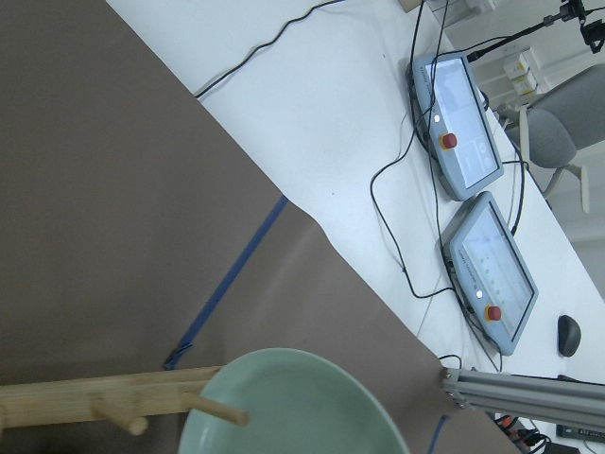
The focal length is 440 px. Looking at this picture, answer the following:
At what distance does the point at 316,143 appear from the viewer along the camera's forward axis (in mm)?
688

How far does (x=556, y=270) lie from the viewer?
117.7 centimetres

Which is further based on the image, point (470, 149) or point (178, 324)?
point (470, 149)

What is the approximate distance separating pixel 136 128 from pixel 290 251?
0.673 feet

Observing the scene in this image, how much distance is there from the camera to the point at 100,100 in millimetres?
392

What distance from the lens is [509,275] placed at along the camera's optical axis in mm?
956

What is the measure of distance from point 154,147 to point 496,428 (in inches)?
26.73

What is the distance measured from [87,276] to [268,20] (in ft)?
1.57

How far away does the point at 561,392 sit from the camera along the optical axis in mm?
520

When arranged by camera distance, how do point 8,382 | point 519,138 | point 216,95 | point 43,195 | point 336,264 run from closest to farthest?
point 8,382
point 43,195
point 336,264
point 216,95
point 519,138

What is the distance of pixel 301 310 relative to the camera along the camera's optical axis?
1.633 ft

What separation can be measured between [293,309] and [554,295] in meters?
0.94

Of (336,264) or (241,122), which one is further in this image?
(241,122)

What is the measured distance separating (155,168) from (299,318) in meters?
0.22

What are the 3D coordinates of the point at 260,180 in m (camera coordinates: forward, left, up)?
(0.487, 0.047, 0.055)

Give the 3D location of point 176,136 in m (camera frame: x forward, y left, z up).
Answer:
(0.432, 0.124, 0.091)

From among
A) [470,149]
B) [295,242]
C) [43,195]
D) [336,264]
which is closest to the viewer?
[43,195]

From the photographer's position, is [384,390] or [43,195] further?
[384,390]

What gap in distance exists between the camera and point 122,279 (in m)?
0.38

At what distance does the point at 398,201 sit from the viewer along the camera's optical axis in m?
0.80

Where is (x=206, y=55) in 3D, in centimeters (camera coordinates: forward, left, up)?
(58.1, 12.7, 23.0)

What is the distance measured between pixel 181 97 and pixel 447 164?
57.6cm

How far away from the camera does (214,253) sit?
44.0cm
